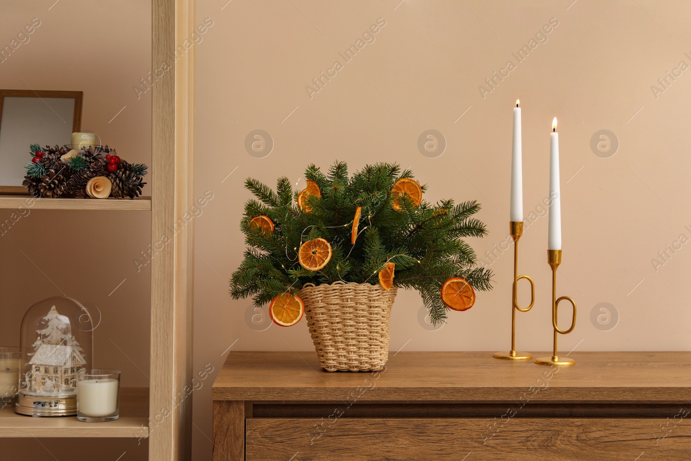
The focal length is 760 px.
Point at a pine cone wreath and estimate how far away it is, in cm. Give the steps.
Location: (80, 171)
Edge pixels: (26, 170), (145, 174)
Apparent span = √((145 - 26)² + (174 - 170)²) = 119 px
Actual span ≈ 20.2 cm
Distance = focal length · actual span / apparent span = 760 · 20.2 / 119 = 129.0 cm
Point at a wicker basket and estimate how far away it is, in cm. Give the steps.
Location: (349, 324)
Edge pixels: (326, 284), (376, 370)
Apparent span = √((376 - 326)² + (370 - 284)²) = 99 px
Actual span ≈ 17.5 cm
Distance = focal length · actual span / apparent span = 760 · 17.5 / 99 = 134.3 cm
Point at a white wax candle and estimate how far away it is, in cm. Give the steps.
Location: (554, 191)
Edge pixels: (554, 248), (556, 117)
Apparent span = √((556 - 554)² + (248 - 117)²) = 131 px
Actual span ≈ 25.5 cm
Distance = focal length · actual span / apparent span = 760 · 25.5 / 131 = 147.9 cm
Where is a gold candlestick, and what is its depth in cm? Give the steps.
Location: (515, 297)
Edge pixels: (515, 359), (519, 221)
Apparent span = √((519 - 515)² + (359 - 221)²) = 138 px
Actual span ≈ 27.7 cm
Distance = focal length · actual span / apparent span = 760 · 27.7 / 138 = 152.6 cm
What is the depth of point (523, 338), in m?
1.67
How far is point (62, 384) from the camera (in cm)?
132.1
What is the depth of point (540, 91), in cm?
169.1
